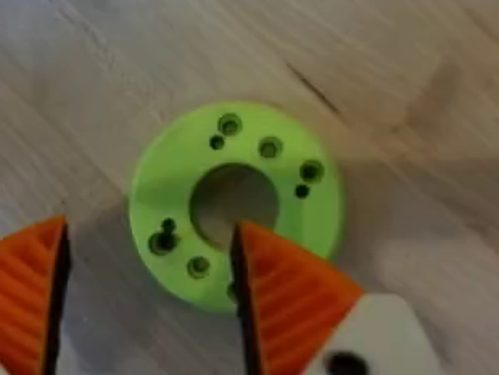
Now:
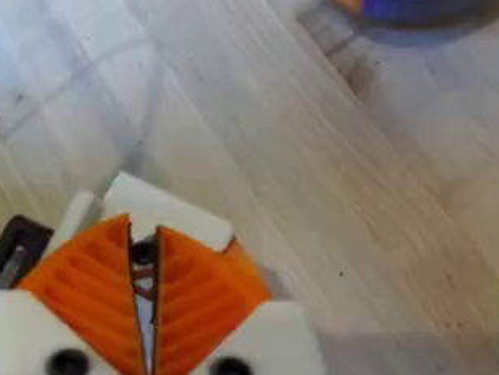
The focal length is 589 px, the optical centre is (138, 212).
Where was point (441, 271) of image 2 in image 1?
[53, 195]
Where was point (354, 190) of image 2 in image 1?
out of view
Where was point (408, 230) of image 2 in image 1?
[4, 152]
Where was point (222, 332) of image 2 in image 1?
on the gripper
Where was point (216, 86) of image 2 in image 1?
out of view
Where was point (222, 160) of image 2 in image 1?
out of view
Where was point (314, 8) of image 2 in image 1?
out of view
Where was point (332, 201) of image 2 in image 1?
out of view
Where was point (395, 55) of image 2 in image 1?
out of view
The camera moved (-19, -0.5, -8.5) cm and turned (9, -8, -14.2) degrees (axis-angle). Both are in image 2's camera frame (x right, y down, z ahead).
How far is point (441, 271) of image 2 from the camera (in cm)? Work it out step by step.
In image 1: (53, 195)
Lens distortion: small
Corrected for the turn = (53, 195) rotated by (-9, 8, 14.2) degrees = (130, 277)
Disparity in x = 130 - 441 = -311 px
Pixels from centre = 130 - 138 = -8 px
Depth = (focal length * move right - pixels from centre * move ahead) / disparity = (589 * (-19) - (-8) * (-8.5)) / (-311) = (-11191 - 68) / (-311) = -11259 / (-311) = 36.2 cm
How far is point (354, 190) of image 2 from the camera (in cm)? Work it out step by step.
In image 1: out of view, so can't triangulate
Depth by eye ≈ 38.2 cm
